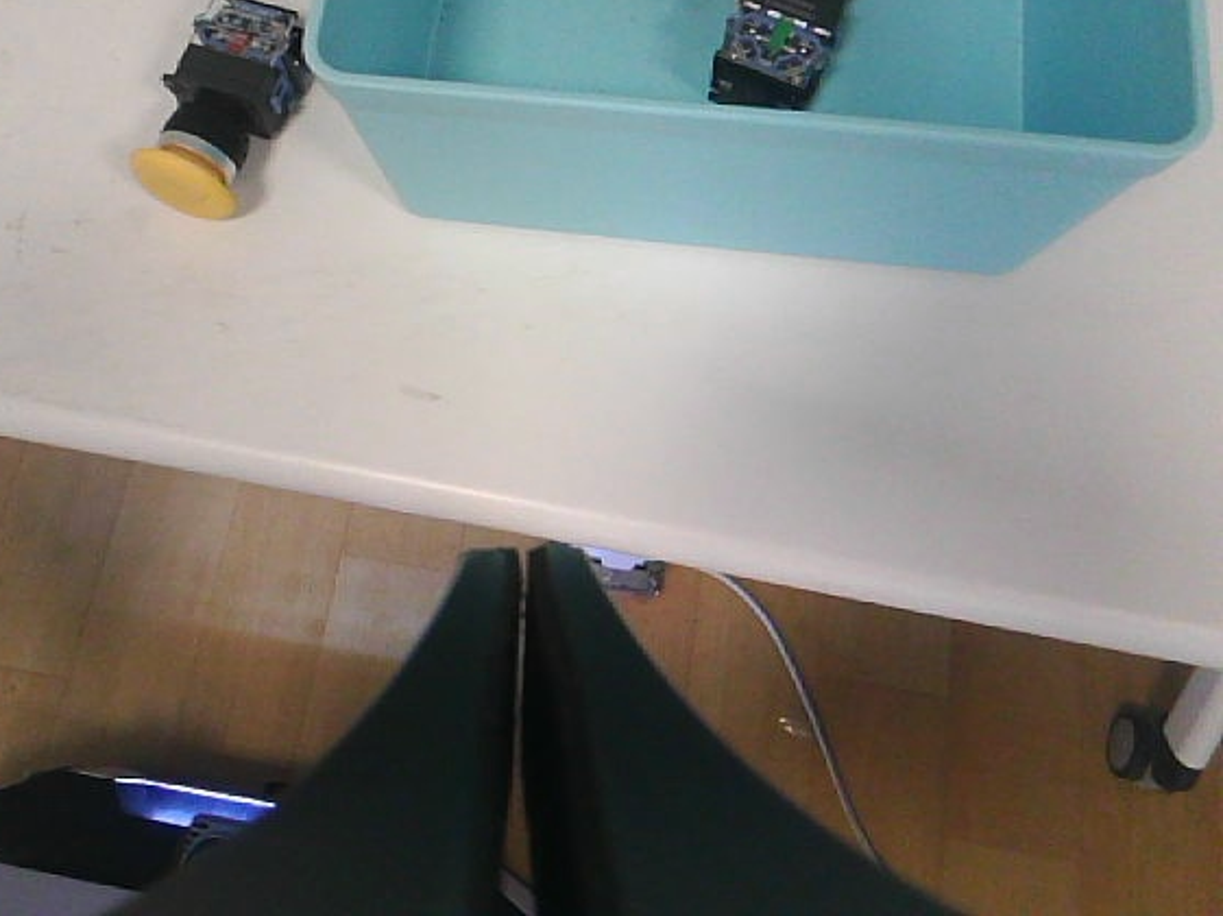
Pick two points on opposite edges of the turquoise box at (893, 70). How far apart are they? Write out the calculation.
True size ~ 22.9 cm
Opposite edges: (317, 70), (1206, 70)
Size in the image = 1206 - 317 = 889 px
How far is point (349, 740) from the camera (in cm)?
7.6
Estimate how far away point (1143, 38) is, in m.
0.301
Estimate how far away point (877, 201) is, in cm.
31.7
